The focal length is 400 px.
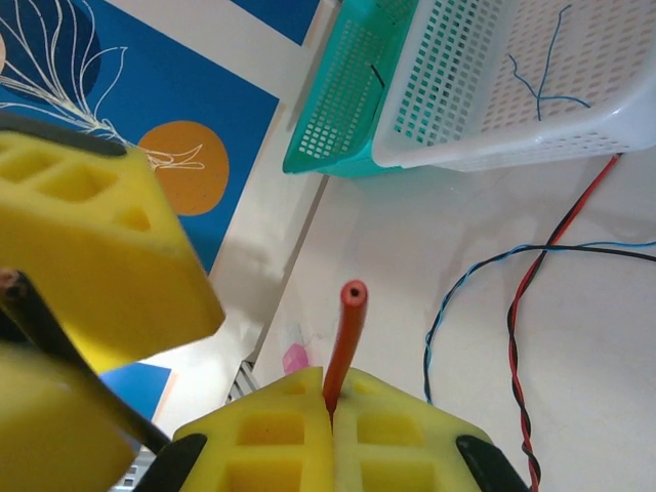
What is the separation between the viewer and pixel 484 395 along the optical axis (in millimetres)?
340

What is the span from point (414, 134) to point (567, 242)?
190 mm

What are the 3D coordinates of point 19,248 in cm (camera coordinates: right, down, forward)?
(-5.4, 0.0, 7.1)

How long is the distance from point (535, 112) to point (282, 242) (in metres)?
0.514

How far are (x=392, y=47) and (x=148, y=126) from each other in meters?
0.439

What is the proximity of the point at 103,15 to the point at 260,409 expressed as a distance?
2.422 ft

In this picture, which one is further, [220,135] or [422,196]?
[220,135]

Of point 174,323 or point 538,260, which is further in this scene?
point 538,260

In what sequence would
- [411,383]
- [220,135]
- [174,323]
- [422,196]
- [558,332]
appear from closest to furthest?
1. [174,323]
2. [558,332]
3. [411,383]
4. [422,196]
5. [220,135]

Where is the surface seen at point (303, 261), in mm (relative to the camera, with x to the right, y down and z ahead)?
(-39, 28, 724)

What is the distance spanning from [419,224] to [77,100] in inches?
21.53

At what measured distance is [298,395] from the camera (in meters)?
0.078

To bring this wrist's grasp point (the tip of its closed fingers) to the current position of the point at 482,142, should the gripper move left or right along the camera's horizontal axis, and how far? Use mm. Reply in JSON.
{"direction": "right", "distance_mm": 113}

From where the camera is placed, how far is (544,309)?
12.66 inches

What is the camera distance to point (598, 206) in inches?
12.33

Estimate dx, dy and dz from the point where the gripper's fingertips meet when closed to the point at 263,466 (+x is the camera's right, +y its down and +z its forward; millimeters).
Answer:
(-11, -1, -34)

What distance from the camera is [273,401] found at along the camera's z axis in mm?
75

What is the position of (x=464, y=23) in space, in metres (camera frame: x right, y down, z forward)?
(0.159, -0.256, 0.458)

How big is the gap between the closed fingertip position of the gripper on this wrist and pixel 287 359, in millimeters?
527

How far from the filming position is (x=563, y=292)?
0.313 meters

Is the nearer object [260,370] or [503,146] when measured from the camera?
[503,146]

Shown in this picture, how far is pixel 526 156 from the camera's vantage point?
1.128 ft

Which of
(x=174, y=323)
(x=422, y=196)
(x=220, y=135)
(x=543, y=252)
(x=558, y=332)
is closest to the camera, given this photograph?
(x=174, y=323)

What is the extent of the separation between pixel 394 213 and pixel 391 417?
481mm

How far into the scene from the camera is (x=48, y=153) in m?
0.077

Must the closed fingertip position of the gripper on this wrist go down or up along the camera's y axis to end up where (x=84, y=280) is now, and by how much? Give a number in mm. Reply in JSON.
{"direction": "up", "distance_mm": 27}

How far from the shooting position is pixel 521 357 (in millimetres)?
324
